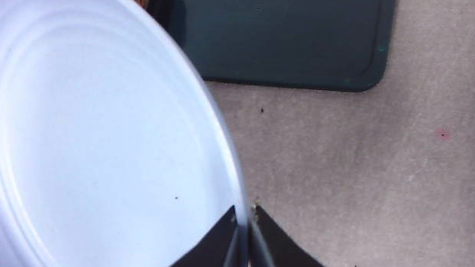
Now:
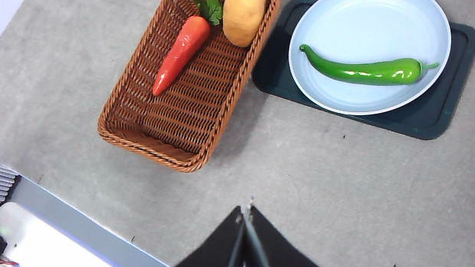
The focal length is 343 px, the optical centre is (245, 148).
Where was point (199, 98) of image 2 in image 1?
hidden
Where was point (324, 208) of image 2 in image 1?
hidden
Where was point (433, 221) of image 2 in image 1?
[392, 197]
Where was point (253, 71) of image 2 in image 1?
hidden
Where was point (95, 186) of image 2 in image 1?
out of view
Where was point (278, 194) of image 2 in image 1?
hidden
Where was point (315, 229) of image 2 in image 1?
hidden
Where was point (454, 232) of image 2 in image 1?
[422, 205]
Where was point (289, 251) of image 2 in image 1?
on the gripper
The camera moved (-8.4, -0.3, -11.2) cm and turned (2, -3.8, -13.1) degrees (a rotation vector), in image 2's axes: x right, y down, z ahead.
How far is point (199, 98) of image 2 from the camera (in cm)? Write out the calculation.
In image 1: hidden, so can't triangulate
Depth ≈ 51.7 cm
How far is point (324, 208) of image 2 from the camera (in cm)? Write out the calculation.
In image 1: hidden, so can't triangulate
Depth ≈ 43.0 cm
